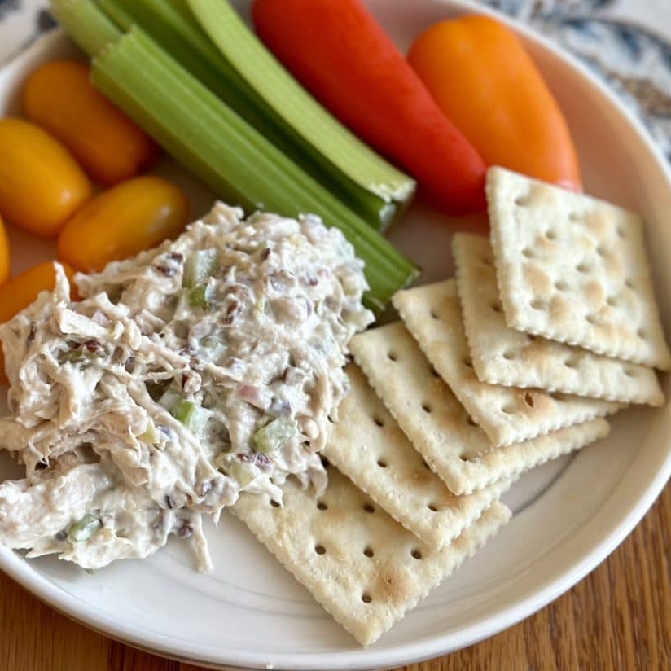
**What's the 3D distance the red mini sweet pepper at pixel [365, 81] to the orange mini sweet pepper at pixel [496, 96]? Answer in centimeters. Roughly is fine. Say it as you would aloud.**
three centimetres

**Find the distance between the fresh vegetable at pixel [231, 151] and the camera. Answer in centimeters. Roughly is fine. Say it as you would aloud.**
thirty-five centimetres

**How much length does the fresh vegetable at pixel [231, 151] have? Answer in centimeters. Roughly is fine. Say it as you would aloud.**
ten centimetres

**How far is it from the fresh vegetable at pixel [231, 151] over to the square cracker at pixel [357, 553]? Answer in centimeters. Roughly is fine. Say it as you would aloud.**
eleven centimetres

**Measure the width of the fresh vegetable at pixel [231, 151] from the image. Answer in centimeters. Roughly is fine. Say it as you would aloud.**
two centimetres

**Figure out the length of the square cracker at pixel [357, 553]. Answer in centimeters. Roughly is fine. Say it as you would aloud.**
five centimetres

